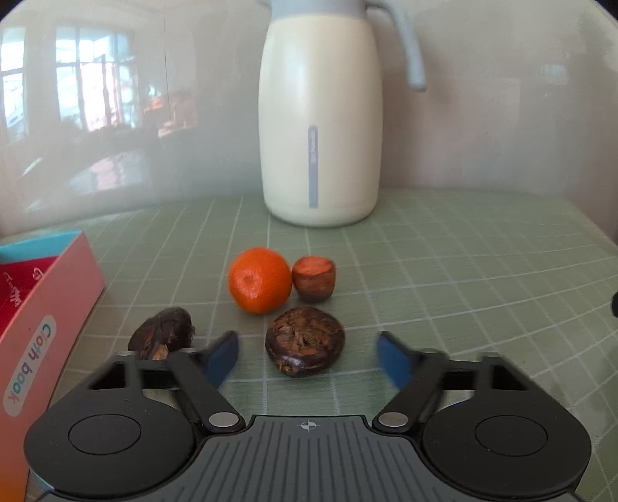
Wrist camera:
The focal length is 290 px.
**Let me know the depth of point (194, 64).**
roughly 27.9 cm

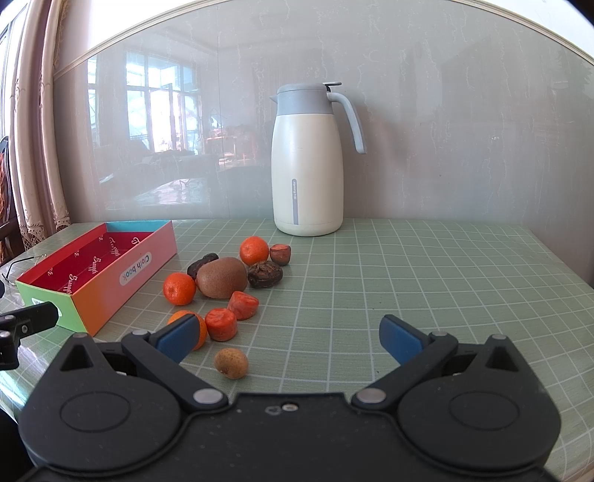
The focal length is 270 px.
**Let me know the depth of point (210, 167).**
roughly 58.1 cm

